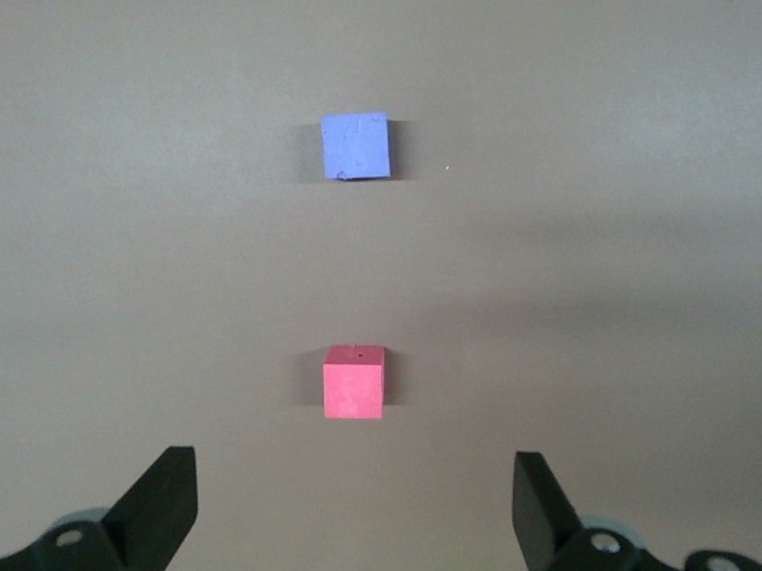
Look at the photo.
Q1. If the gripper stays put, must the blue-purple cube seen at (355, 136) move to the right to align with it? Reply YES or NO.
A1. YES

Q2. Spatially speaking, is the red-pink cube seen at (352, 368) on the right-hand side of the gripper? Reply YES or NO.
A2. NO

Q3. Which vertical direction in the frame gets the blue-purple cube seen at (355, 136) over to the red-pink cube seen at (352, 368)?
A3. down

